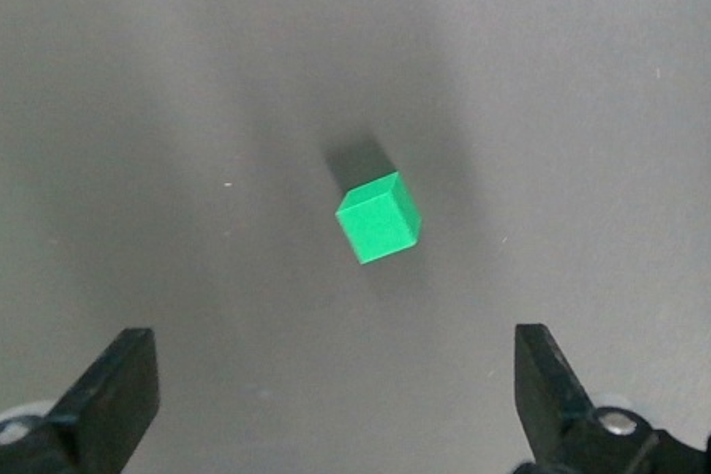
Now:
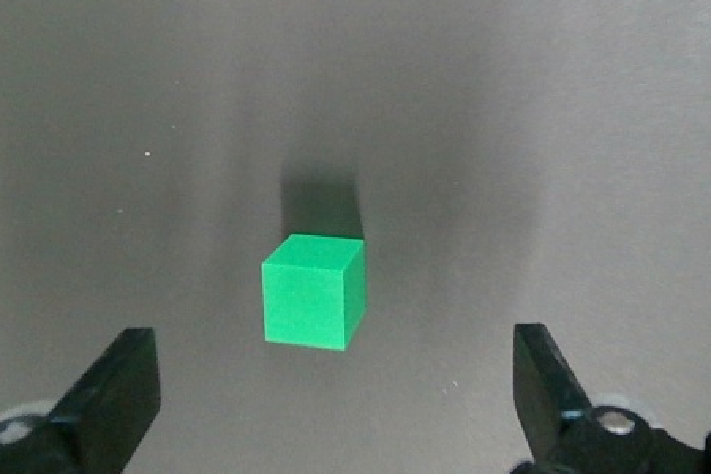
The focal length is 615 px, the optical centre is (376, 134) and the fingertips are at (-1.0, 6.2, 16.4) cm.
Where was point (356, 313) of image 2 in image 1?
[413, 215]
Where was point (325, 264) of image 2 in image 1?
[376, 194]
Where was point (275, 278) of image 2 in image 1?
[348, 219]
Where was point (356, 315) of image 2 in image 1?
[414, 216]
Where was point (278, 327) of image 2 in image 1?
[365, 250]
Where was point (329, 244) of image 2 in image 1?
[375, 183]
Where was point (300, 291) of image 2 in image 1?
[368, 219]
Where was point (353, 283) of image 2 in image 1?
[401, 198]
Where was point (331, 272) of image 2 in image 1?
[382, 197]
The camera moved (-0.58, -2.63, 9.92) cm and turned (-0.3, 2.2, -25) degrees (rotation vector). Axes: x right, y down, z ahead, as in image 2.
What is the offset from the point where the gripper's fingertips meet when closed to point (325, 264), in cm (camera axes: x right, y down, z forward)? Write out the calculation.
Match in image 1: (376, 194)
Lens distortion: small
Without the rotation = (376, 194) rotated by (0.3, -2.2, 25) degrees = (328, 180)
Shift in y = 180 - 264 = -84 px
Pixels from centre = 180 - 134 = 46 px
Depth = (focal length * move down - pixels from centre * move ahead) / shift = (615 * (-2.63) - 46 * 9.92) / (-84) = (-1617.45 - 456.32) / (-84) = -2073.77 / (-84) = 24.7 cm
Right of the camera = (x - centre x) * depth / focal length = (325 - 376) * 24.7 / 615 = -2.0 cm
Down from the camera = (y - centre y) * depth / focal length = (264 - 134) * 24.7 / 615 = 5.2 cm
From the fingertips = (right, down, depth) - fingertips = (-2.0, 5.2, 24.7) - (-1.0, 6.2, 16.4) = (-1.0, -1.0, 8.3) cm
Between the fingers? no
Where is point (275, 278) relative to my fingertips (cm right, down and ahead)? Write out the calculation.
Match in image 1: (348, 219)
Lens distortion: small
Without the rotation = (348, 219) rotated by (0.3, -2.2, 25) degrees = (292, 191)
Shift in y = 191 - 278 = -87 px
Pixels from centre = 191 - 134 = 57 px
Depth = (focal length * move down - pixels from centre * move ahead) / shift = (615 * (-2.63) - 57 * 9.92) / (-87) = (-1617.45 - 565.44) / (-87) = -2182.89 / (-87) = 25.1 cm
Right of the camera = (x - centre x) * depth / focal length = (275 - 376) * 25.1 / 615 = -4.1 cm
Down from the camera = (y - centre y) * depth / focal length = (278 - 134) * 25.1 / 615 = 5.9 cm
From the fingertips = (right, down, depth) - fingertips = (-4.1, 5.9, 25.1) - (-1.0, 6.2, 16.4) = (-3.1, -0.3, 8.7) cm
Between the fingers? no
